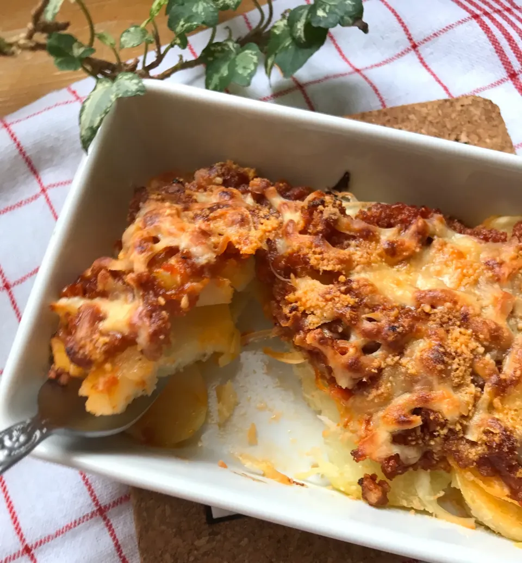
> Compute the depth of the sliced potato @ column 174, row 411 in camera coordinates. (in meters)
Approximately 0.408 meters
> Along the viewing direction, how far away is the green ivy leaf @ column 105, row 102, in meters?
Approximately 0.386 meters
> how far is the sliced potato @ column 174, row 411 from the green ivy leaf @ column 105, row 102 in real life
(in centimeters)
Approximately 15.1 centimeters
